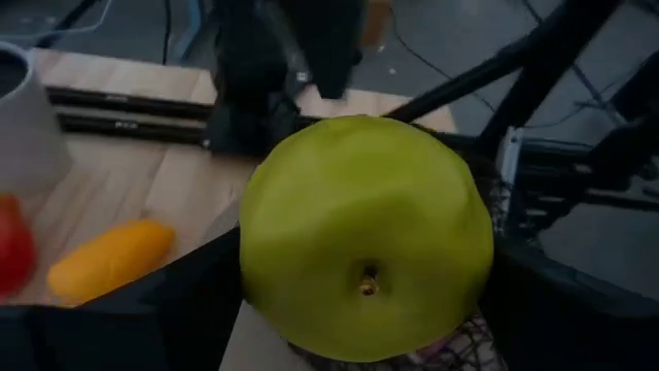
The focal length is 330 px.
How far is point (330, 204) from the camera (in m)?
0.08
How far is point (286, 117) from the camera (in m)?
0.50
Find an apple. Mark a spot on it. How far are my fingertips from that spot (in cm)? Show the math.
Where the fingertips would meet: at (362, 247), depth ≈ 11.0 cm
Apple: at (367, 232), depth ≈ 7.6 cm
Ahead = object depth − fingertip depth = 7.6 − 11.0 = -3.4 cm
Right of the fingertips ≈ -0.2 cm
Down from the fingertips ≈ -0.9 cm
Straight-line distance = √(ahead² + right² + down²) = √((-3.4)² + (-0.2)² + (-0.9)²) = 3.5 cm
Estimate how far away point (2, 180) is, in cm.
37.2
